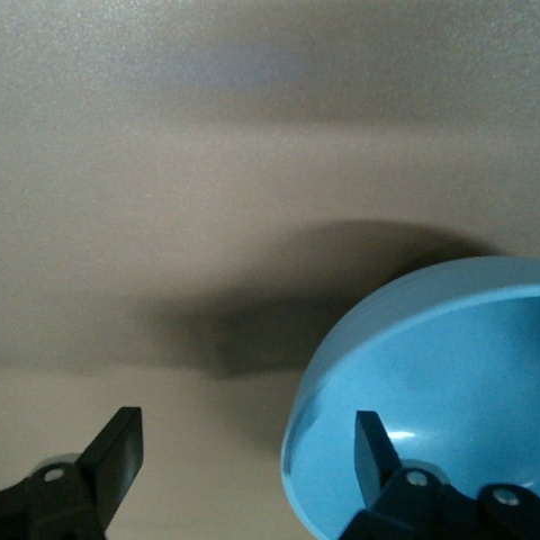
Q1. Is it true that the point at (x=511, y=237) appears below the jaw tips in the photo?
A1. No.

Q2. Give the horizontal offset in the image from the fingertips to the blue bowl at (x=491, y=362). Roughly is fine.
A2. The lateral offset of the blue bowl from the gripper fingertips is 99 mm to the right.

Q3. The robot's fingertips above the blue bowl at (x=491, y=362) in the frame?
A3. No.

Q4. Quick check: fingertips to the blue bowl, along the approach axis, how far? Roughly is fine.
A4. Measured along the approach axis, the fingertips are short of the blue bowl by 17 mm.

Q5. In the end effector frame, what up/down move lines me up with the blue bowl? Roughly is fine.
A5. Viewed through the wrist-mounted camera, the blue bowl is displaced vertically from the gripper's boresight by 25 mm up.

